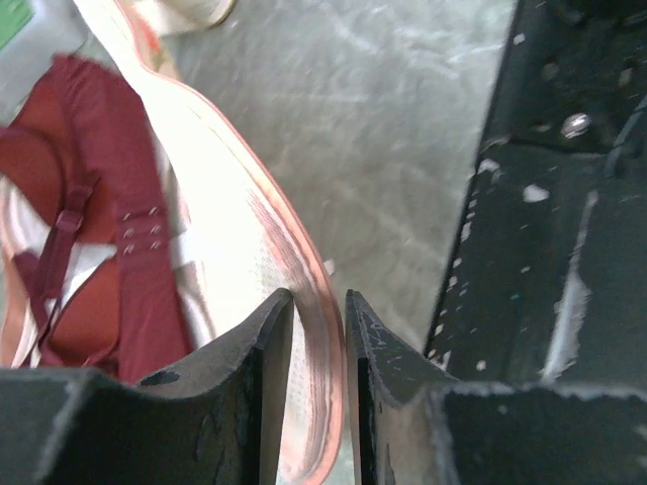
Depth estimate for the bra @ (x=126, y=263), please. I need it in millimetres.
300
Along the viewing direction, how far away is the point at (x=401, y=267) in millimetres?
267
Depth to the point at (x=17, y=344), please. I need it in millimetres.
360
is the camera less than 400 mm away from the point at (x=556, y=165)
(Y/N)
Y
